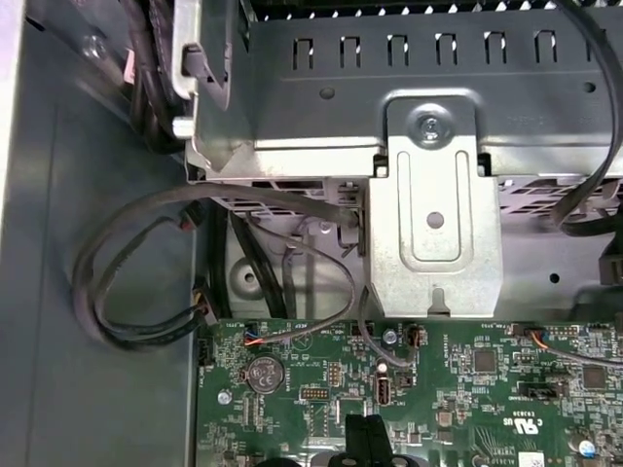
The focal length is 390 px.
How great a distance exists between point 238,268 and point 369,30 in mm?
146

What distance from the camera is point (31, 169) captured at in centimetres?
10.0

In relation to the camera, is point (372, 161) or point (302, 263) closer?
point (372, 161)

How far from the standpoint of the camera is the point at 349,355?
21.4 cm

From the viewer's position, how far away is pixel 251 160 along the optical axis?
0.405 feet

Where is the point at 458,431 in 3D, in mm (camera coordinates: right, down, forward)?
(80, 104, 206)

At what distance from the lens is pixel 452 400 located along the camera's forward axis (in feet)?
0.680

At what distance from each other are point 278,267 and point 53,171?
0.443ft

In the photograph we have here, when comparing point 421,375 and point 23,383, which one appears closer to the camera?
point 23,383

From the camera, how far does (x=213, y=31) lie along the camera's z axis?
9.0 cm

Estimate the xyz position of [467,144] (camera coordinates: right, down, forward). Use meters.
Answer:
(0.049, -0.030, 0.120)

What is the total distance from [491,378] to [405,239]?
0.442 feet

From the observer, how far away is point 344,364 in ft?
0.700

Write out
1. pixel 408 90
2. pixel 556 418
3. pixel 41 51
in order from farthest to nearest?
pixel 556 418 > pixel 408 90 > pixel 41 51

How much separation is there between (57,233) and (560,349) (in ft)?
0.781

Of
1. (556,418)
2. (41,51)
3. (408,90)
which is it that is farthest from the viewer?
(556,418)

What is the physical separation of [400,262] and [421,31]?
0.077 meters

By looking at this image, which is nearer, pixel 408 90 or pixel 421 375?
pixel 408 90

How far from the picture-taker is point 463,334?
0.690 feet

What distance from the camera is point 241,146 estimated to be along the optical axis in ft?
0.405

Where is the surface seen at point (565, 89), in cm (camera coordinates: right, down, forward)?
(8.3, -4.9, 12.4)

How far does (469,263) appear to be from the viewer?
0.389 ft

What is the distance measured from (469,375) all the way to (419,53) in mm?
166
